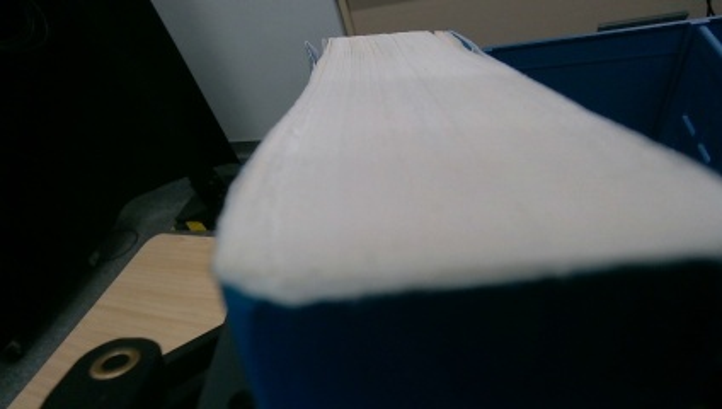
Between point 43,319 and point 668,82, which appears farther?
point 43,319

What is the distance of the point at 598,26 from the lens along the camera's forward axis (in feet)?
3.609

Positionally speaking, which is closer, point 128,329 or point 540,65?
point 540,65

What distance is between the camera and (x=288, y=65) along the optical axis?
57.13 inches

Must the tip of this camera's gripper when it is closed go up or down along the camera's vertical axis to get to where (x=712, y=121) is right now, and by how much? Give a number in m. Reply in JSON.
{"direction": "up", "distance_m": 0.037}

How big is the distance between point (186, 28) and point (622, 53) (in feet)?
5.310

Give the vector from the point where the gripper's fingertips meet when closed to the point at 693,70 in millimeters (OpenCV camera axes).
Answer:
(128, -61, 38)

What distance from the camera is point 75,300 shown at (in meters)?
1.402

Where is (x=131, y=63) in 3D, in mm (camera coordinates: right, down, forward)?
(-775, -477, 1249)

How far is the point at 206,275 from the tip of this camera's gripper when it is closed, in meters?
0.469

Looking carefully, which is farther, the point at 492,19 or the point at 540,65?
the point at 492,19

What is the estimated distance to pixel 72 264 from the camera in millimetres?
1364

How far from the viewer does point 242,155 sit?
1.838 meters

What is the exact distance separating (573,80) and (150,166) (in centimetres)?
172.0

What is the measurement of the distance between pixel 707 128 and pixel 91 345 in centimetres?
62.7

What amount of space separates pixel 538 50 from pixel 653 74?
0.168ft

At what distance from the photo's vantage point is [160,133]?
4.721 ft

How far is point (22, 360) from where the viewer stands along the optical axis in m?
1.284

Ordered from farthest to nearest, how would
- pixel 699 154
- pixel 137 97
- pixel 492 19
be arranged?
pixel 137 97
pixel 492 19
pixel 699 154

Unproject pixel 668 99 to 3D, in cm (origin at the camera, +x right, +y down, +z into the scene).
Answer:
(14.2, -4.8, 16.9)

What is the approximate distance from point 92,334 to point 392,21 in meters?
1.187

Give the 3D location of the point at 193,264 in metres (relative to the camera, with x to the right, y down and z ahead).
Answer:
(-0.242, 0.088, 0.535)

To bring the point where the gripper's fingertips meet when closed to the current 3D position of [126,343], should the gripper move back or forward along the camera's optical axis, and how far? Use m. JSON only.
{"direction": "back", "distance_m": 0.045}

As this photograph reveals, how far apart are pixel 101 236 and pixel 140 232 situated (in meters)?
0.168

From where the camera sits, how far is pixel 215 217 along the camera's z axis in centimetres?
154.4

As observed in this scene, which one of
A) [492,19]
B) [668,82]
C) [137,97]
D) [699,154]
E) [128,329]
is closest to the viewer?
[699,154]

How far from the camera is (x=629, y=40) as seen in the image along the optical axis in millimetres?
164
